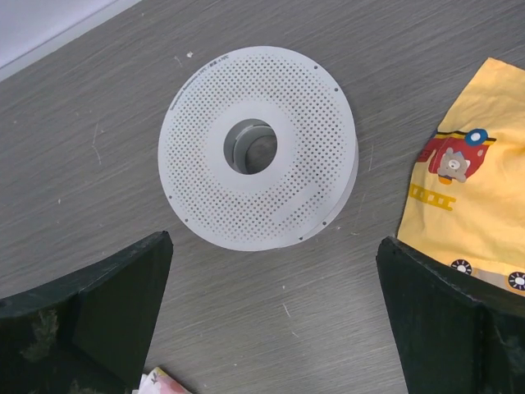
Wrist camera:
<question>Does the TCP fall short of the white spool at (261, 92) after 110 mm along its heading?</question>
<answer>yes</answer>
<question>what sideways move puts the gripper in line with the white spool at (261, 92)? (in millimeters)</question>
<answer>Maybe 14 mm to the left.</answer>
